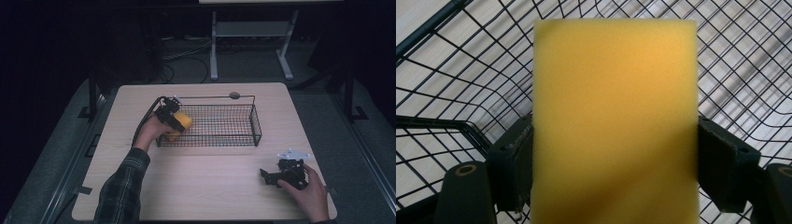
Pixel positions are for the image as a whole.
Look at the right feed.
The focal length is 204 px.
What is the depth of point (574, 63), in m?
0.077
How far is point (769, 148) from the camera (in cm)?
14.0
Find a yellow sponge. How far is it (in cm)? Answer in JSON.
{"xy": [616, 122], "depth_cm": 7.7}
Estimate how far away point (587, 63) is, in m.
0.076
